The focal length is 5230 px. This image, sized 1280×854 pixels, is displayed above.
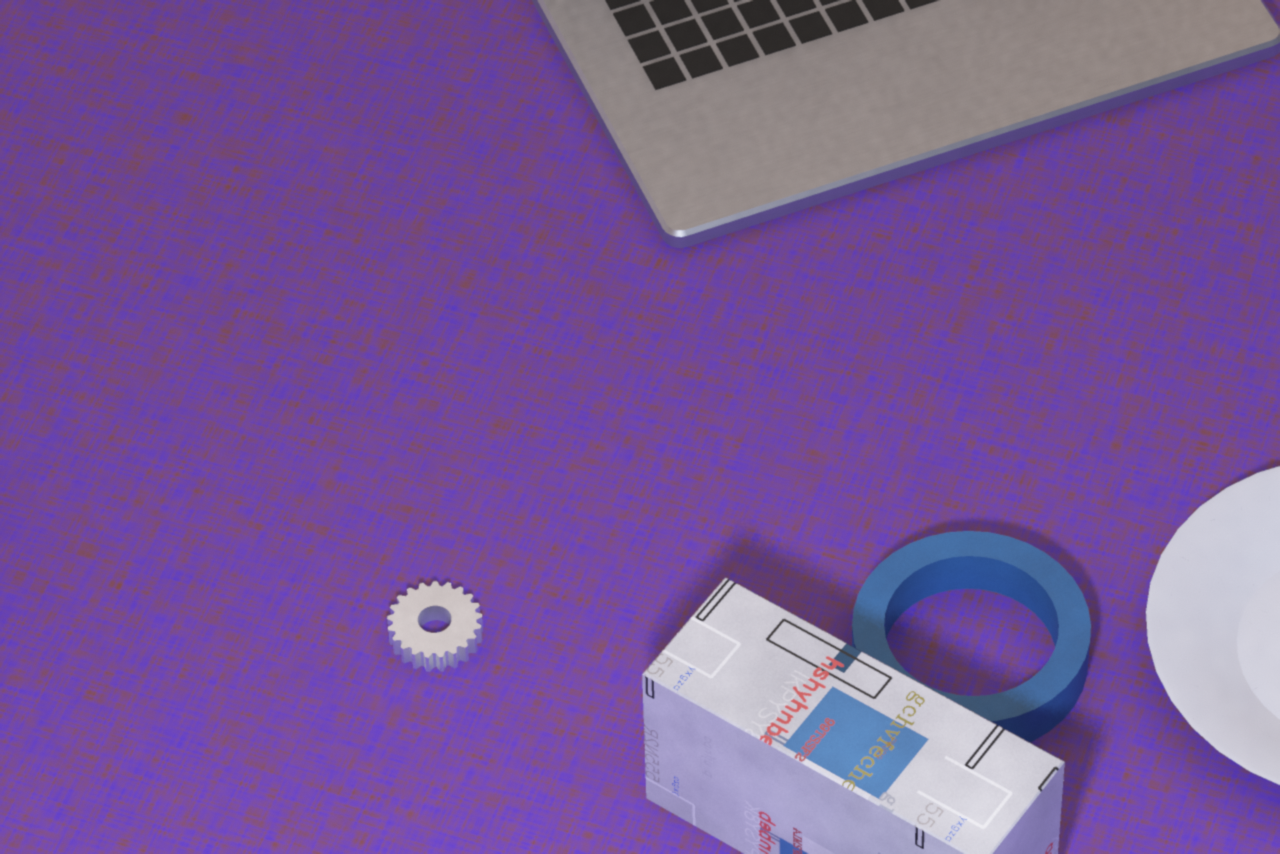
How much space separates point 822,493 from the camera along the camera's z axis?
2353 mm

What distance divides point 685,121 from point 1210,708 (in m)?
0.414

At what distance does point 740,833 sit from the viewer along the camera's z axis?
2221 mm

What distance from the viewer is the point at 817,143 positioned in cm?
247.0

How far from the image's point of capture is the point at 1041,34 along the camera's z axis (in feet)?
8.238

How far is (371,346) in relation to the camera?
2.413 meters

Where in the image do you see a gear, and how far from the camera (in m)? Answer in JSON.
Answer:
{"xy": [439, 643], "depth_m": 2.292}

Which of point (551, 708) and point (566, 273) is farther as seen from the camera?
point (566, 273)

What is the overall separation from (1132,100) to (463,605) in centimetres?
43.5

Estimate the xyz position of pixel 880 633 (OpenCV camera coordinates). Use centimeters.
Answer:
(10.5, 9.0, 227.4)

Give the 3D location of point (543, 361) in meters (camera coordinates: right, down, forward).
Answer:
(-0.044, -0.030, 2.405)

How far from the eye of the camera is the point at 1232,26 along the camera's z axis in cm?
251.2

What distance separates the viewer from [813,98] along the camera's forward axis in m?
2.488

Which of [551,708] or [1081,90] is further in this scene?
[1081,90]

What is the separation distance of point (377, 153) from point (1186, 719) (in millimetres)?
503

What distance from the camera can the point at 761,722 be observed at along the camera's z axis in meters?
2.162

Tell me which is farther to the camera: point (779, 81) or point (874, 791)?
point (779, 81)

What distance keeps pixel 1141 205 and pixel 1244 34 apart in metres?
0.112
